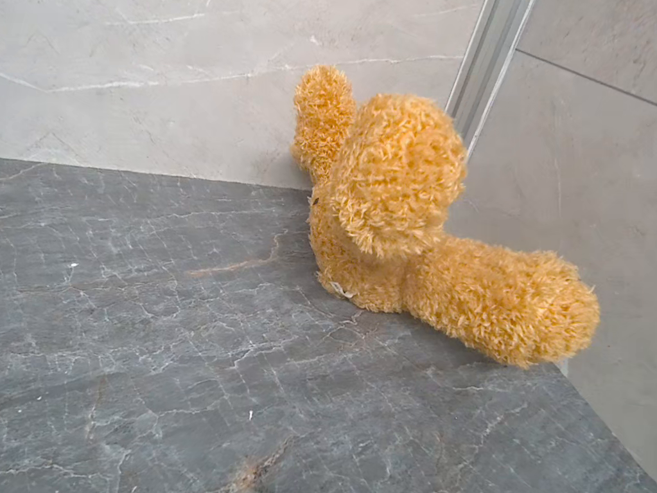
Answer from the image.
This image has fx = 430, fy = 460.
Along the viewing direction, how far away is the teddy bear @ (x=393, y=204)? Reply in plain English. About 8.4 inches from the camera.
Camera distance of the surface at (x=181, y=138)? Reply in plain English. Roughly 18.3 inches.
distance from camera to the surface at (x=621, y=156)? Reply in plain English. Roughly 15.3 inches from the viewpoint.
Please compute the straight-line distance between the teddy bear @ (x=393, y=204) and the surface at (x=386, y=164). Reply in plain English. Close to 0.7 inches.
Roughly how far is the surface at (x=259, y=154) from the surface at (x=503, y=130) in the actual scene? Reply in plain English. I get 10.8 inches.
